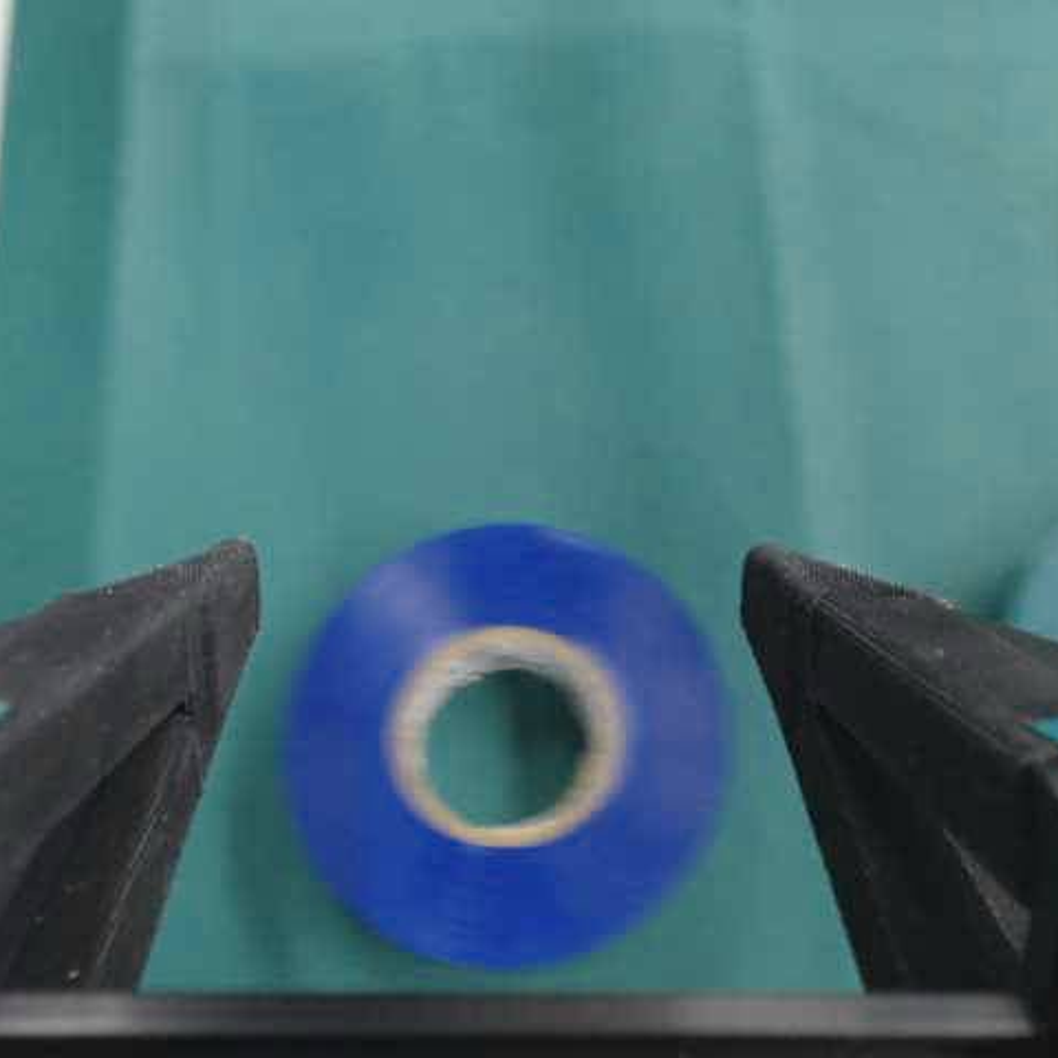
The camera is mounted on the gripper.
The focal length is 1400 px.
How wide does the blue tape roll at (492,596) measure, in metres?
About 0.075 m

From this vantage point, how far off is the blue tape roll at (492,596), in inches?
About 9.6 in

